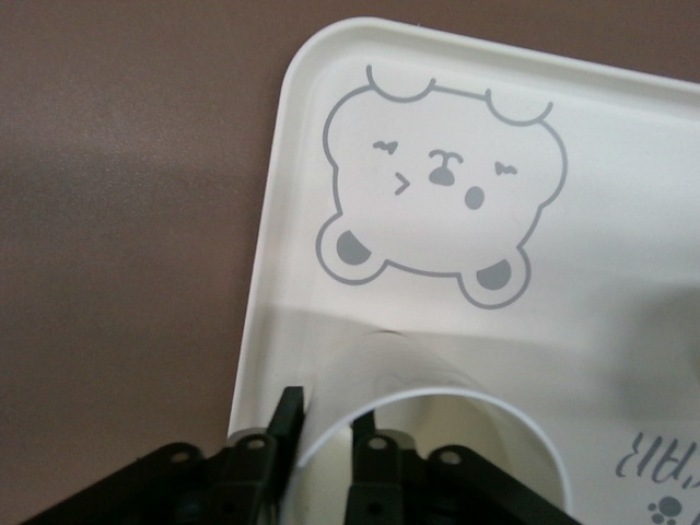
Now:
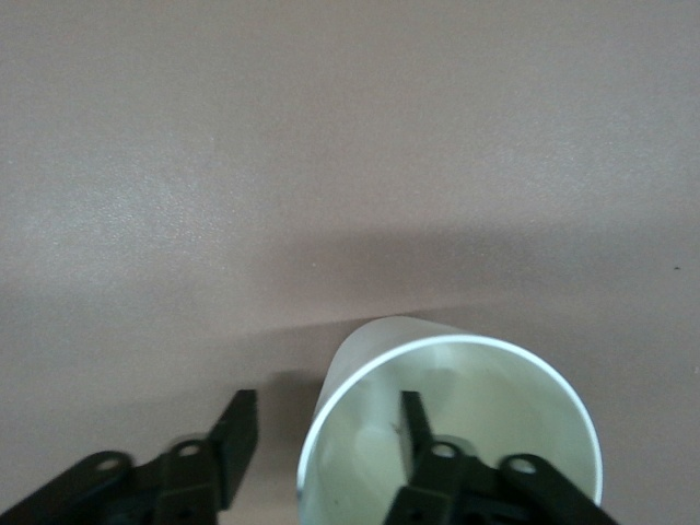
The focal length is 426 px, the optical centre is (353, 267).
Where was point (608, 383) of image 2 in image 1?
out of view
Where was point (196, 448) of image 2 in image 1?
on the gripper
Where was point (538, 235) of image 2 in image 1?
out of view
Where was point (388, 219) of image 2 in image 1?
out of view
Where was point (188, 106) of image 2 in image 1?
out of view
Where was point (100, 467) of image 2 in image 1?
on the gripper
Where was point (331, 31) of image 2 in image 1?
out of view
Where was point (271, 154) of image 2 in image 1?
out of view
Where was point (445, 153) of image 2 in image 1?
out of view
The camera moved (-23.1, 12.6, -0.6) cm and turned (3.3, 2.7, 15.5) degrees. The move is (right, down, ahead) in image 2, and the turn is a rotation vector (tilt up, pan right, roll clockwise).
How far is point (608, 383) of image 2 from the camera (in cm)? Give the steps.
In image 1: out of view, so can't triangulate
Depth ≈ 19.4 cm
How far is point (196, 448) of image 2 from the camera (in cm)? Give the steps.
In image 1: it moves with the camera, so can't triangulate
Depth ≈ 11.7 cm
